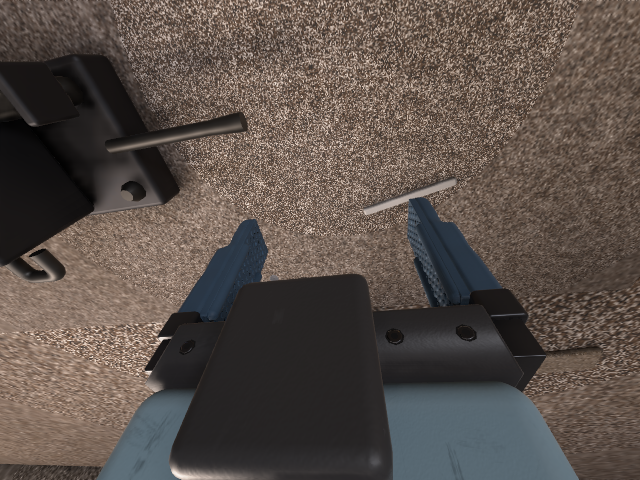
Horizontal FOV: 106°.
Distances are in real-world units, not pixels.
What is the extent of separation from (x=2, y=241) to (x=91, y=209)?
0.339 feet

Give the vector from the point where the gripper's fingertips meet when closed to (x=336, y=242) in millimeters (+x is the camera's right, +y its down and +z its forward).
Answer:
(22, 13, 280)

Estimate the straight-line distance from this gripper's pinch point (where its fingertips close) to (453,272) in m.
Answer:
0.081

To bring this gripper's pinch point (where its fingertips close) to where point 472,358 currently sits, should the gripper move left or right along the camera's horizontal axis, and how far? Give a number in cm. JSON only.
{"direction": "right", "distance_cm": 2.8}

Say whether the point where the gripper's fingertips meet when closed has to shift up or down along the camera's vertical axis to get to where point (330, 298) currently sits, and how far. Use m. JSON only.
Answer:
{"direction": "down", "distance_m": 0.020}

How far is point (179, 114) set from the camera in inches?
12.79

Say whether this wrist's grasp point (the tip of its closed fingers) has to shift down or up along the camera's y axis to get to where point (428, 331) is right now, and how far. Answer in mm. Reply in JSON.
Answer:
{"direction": "down", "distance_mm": 32}

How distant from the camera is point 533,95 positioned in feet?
0.959

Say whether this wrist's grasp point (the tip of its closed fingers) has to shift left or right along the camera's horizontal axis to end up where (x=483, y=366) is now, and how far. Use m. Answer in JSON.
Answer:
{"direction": "right", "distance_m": 0.029}

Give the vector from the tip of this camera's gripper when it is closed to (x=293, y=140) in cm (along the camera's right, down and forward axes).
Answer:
(-4.5, -13.0, 17.9)

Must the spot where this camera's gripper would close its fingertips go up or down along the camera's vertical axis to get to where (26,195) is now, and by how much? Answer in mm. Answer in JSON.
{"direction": "up", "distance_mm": 43}

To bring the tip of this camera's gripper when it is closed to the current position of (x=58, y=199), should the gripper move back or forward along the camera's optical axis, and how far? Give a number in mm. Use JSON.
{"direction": "forward", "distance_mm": 154}

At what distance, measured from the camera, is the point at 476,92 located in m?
0.293

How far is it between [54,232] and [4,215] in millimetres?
46

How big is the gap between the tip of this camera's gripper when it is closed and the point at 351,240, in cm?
28.0

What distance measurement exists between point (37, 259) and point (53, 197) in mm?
82

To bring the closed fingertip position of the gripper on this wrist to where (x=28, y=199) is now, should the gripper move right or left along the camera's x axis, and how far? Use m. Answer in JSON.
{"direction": "left", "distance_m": 0.347}

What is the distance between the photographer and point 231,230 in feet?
1.423

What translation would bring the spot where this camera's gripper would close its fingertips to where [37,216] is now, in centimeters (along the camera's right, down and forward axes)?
(-34.4, -2.0, 13.1)

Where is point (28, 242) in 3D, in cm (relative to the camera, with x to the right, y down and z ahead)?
(-33.4, 0.3, 27.8)
